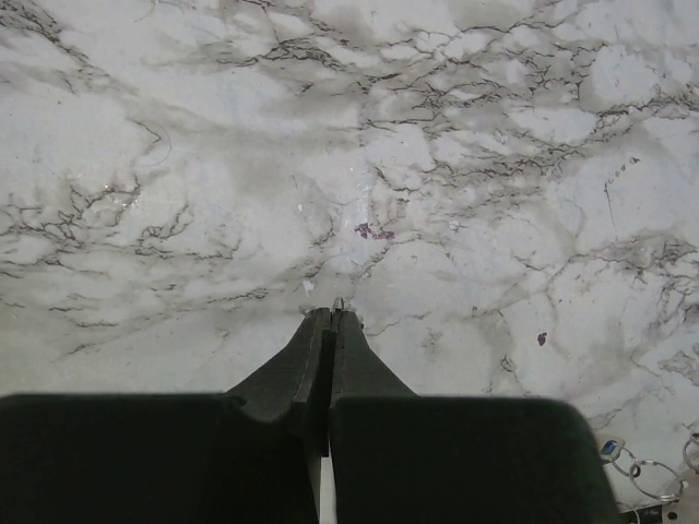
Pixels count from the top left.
**Need depth of the point at 264,253 from the camera. Give it in cm.**
23.3 centimeters

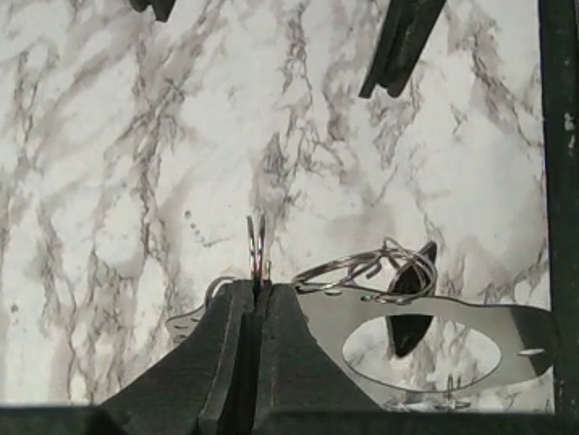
**Need depth of the point at 359,46 from the camera. Give it in cm.**
54.5 centimeters

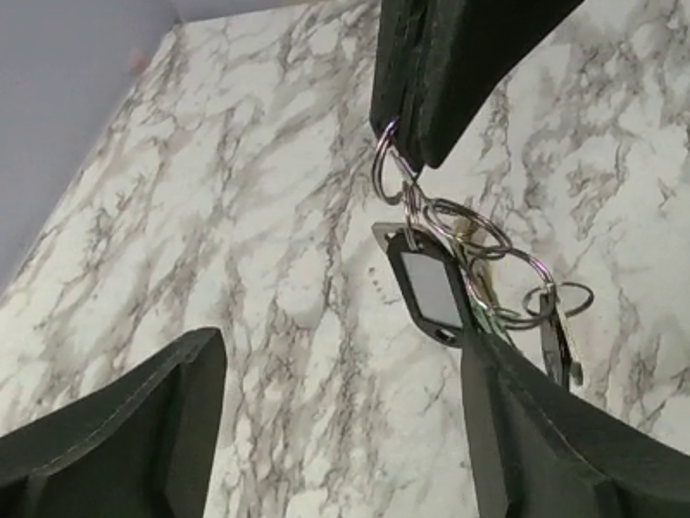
**Need depth of the point at 180,113 from the camera. Give it in cm.**
79.4 centimeters

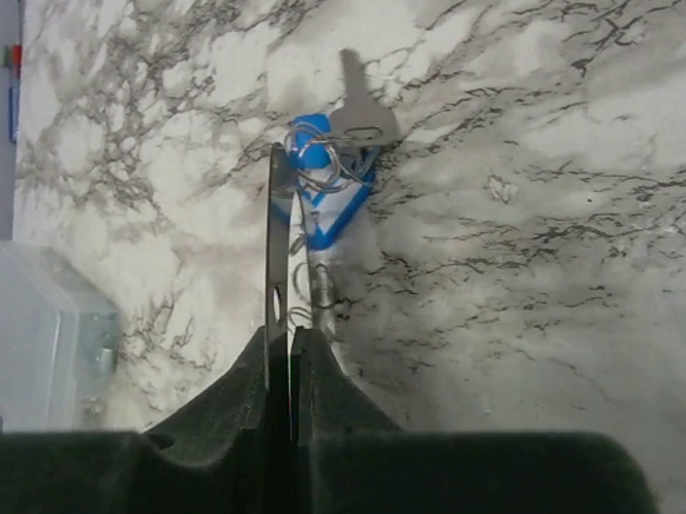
**Need depth of the point at 168,404 from the camera. Give it in cm.**
32.6 centimeters

